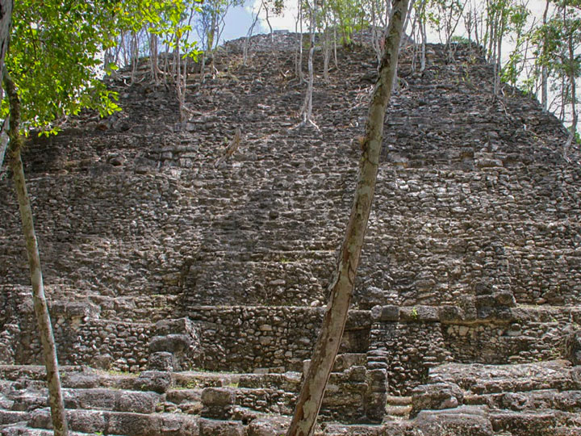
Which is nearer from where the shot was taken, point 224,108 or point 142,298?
point 142,298

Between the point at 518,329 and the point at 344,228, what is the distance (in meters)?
4.38

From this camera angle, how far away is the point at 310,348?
387 inches

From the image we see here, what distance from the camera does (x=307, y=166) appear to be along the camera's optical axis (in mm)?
14815

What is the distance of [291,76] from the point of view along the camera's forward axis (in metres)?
20.7

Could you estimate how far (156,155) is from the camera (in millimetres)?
16140

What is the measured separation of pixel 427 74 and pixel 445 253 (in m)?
9.77

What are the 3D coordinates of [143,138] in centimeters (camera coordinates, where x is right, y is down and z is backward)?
(-423, -229, -1702)

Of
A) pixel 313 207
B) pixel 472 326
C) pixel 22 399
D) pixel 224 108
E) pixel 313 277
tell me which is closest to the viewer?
pixel 22 399

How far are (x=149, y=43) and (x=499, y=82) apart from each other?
12.7 metres

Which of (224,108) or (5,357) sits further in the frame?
(224,108)

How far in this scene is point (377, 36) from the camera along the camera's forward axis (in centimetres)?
2216

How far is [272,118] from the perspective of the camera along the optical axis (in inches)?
690

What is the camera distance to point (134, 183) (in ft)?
48.1

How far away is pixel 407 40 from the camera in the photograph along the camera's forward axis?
22973 mm

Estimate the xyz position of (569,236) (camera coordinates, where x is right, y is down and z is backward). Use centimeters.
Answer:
(592, 39, -1216)

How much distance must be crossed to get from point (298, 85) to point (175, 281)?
389 inches

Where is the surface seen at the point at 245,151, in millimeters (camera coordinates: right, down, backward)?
(-1196, -1787, -15756)

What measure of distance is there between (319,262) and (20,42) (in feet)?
20.7

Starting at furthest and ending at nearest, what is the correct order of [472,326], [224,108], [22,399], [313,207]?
[224,108]
[313,207]
[472,326]
[22,399]

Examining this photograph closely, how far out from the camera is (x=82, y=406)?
25.0 feet

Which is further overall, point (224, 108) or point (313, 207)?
point (224, 108)

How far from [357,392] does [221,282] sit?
15.3 ft
